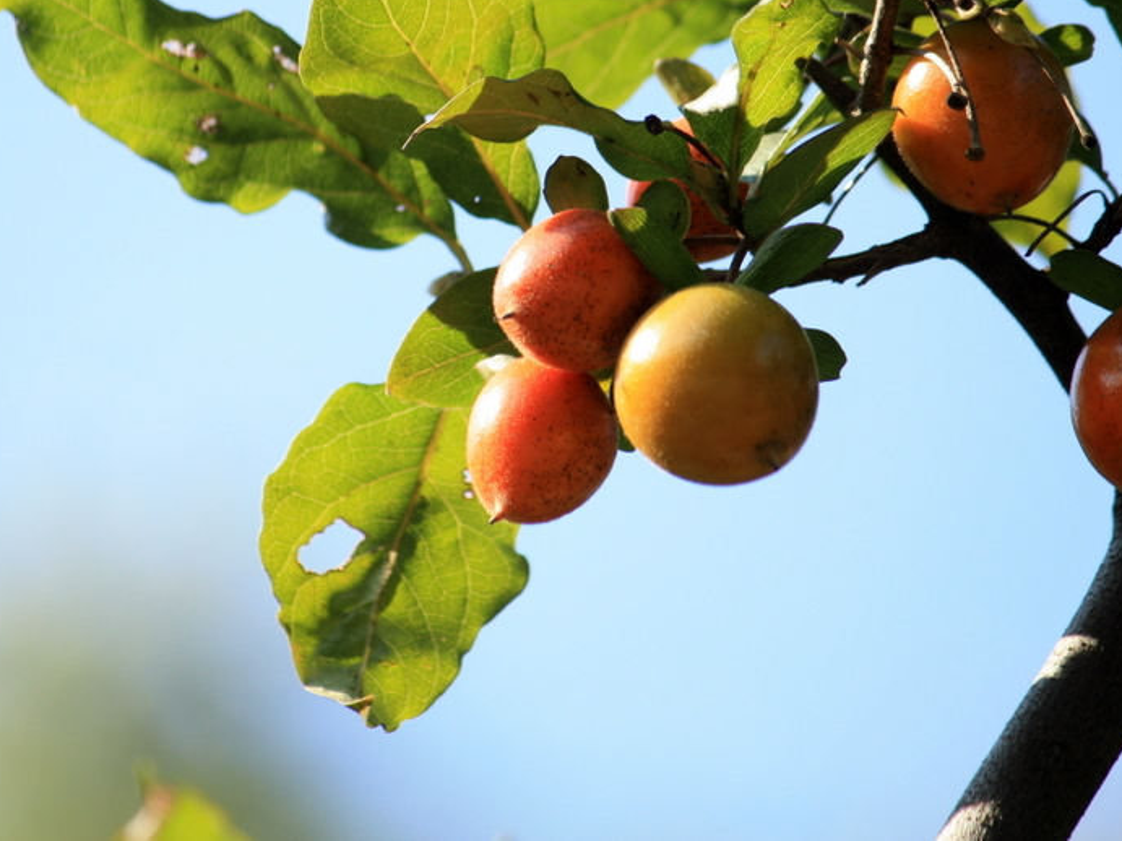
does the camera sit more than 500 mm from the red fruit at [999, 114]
no
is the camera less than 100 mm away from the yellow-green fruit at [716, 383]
no
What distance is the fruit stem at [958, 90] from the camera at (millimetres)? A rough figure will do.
255 mm
